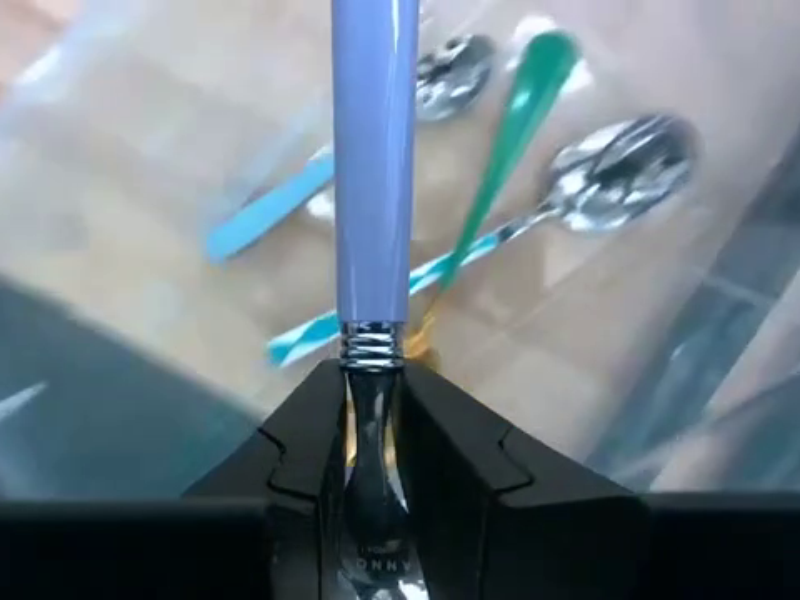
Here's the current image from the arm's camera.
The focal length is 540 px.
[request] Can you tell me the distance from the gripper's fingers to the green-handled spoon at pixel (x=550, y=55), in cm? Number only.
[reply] 19.9
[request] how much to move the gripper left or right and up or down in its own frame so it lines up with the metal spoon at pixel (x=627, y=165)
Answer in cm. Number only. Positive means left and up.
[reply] -12.1, 2.7
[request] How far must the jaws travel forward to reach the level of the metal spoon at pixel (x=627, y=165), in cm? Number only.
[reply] 14.7
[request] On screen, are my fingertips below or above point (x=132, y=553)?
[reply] above
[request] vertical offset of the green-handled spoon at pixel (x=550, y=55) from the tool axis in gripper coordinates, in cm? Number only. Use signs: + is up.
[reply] 7.2
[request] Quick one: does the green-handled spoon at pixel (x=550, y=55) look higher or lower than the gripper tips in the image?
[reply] higher
